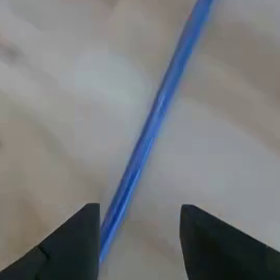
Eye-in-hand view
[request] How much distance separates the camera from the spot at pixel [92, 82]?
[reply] 144mm
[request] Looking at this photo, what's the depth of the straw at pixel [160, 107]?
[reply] 144mm
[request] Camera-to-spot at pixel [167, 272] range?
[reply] 135mm
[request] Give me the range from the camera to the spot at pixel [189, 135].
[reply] 143mm
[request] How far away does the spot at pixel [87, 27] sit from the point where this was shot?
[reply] 147mm
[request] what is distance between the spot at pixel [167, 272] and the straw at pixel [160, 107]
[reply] 68mm
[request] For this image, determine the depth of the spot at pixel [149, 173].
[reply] 140mm
